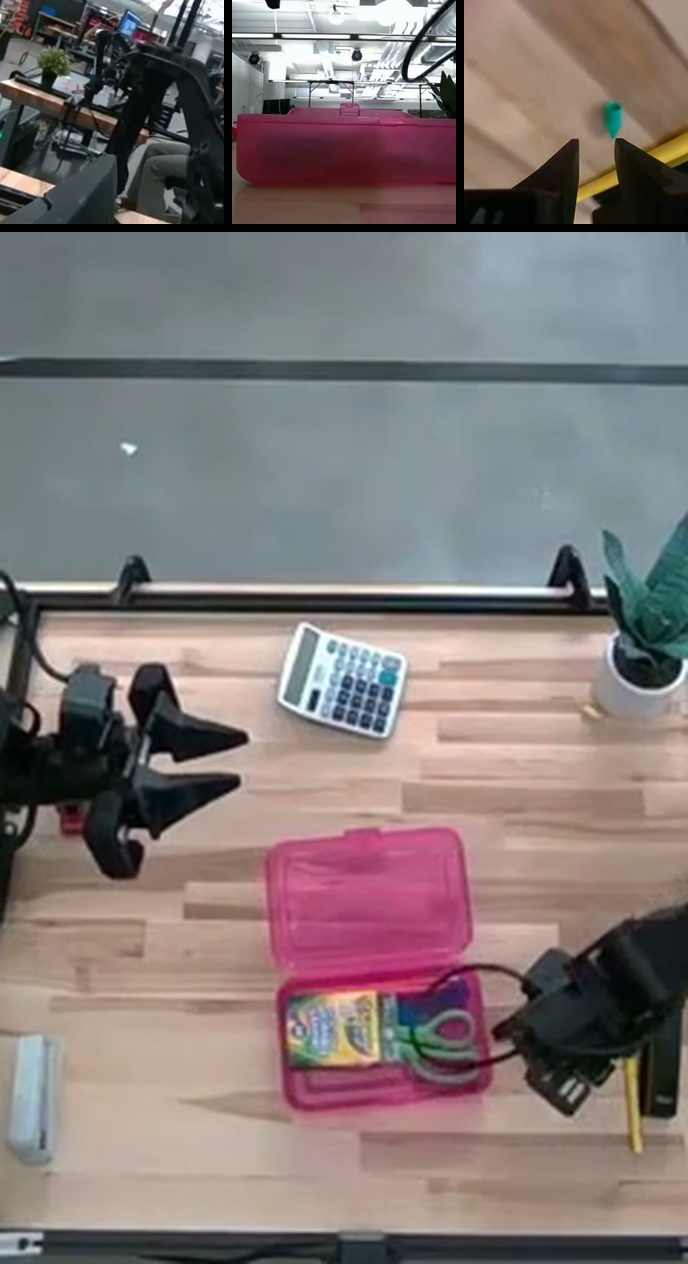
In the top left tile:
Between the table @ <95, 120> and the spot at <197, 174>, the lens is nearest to the spot at <197, 174>.
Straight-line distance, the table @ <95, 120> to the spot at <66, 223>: 170.0 cm.
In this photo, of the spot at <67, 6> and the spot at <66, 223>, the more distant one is the spot at <67, 6>.
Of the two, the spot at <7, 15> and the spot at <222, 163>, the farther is the spot at <7, 15>.
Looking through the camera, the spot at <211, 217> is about 43.0 cm away.
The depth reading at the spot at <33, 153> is 264.9 cm.
